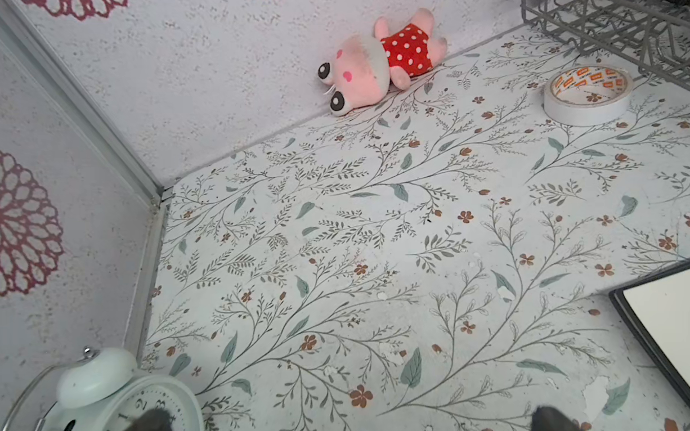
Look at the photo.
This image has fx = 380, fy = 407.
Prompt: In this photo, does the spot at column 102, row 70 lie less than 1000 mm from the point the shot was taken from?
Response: yes

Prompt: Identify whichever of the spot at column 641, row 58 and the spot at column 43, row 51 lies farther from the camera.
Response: the spot at column 43, row 51

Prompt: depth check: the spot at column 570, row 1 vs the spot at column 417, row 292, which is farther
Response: the spot at column 570, row 1

